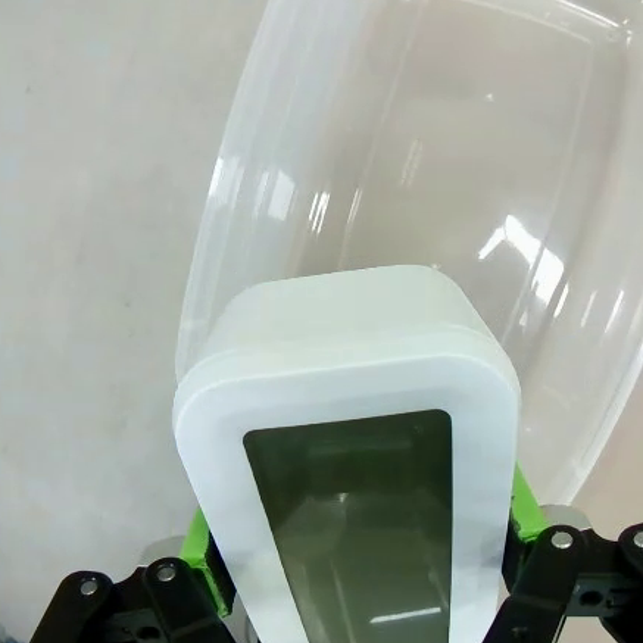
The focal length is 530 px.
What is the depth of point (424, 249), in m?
0.325
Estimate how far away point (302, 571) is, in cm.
12.0
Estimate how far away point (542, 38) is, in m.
0.287
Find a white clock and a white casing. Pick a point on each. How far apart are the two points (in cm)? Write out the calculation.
White clock: pixel (346, 405), depth ≈ 10.1 cm
White casing: pixel (381, 342), depth ≈ 10.0 cm
Offset in the image plane ≈ 1.4 cm
Depth offset = 10.1 - 10.0 = 0.1 cm
Distance = sqrt(offset in the image plane^2 + depth offset^2) = sqrt(1.4^2 + 0.1^2) = 1.4 cm
